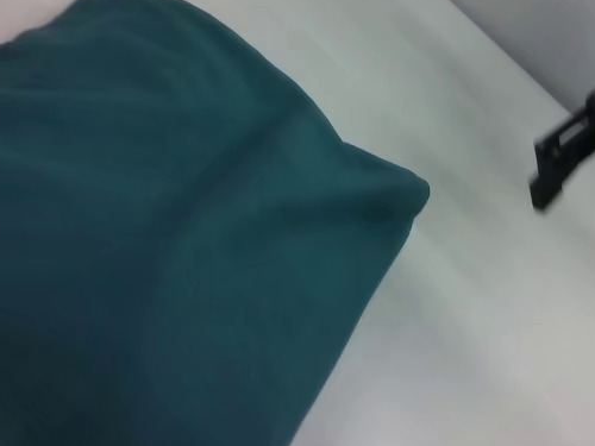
Find the depth of the point at (563, 343). In centimeters, please.
Approx. 49.4 centimetres
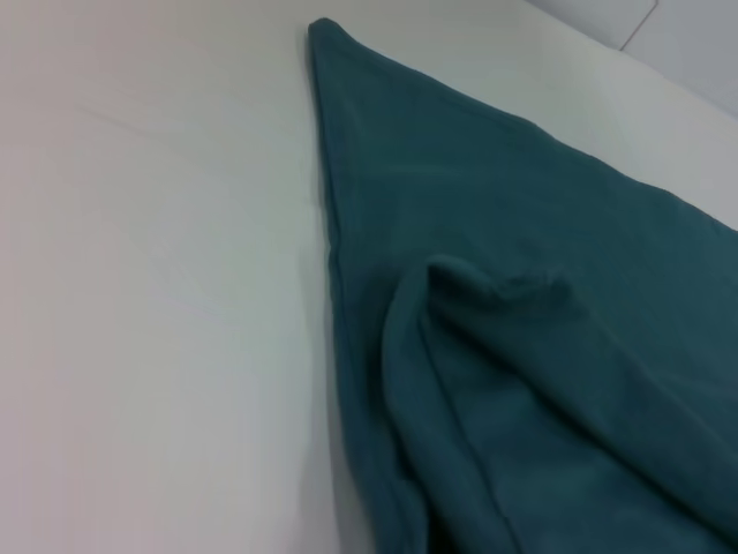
Find the depth of the point at (69, 524). In centimeters, please.
Approx. 17.6 centimetres
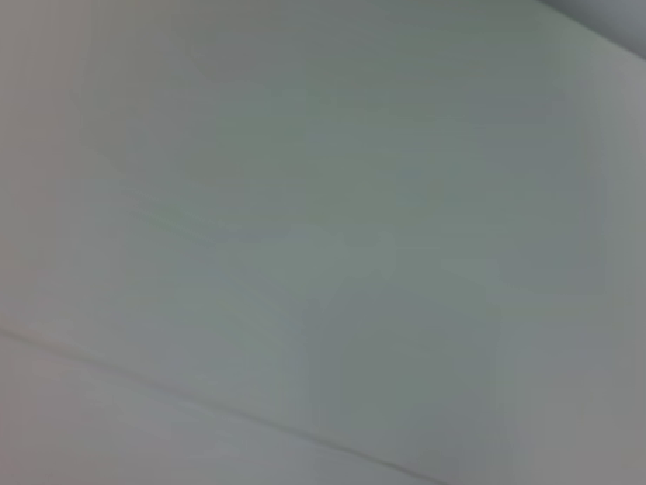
Find the depth of the point at (127, 183). In centimeters, please.
Approx. 37.8 centimetres
